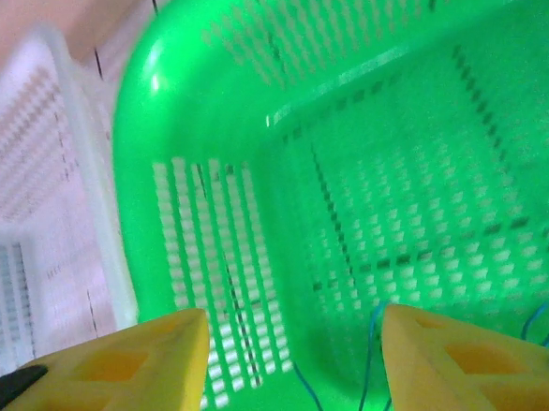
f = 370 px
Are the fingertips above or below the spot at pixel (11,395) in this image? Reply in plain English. In the image, the fingertips are above the spot at pixel (11,395).
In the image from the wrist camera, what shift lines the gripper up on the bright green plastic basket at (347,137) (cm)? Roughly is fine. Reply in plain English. Jog 3 cm right and 0 cm up.
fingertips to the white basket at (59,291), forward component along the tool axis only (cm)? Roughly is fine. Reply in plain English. 25 cm or so.
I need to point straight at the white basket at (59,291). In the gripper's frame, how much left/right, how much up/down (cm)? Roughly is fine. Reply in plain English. Move 26 cm left and 21 cm down.
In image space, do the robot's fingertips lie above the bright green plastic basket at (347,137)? No.
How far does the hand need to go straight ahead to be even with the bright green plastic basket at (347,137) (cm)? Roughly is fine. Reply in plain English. Still 15 cm.
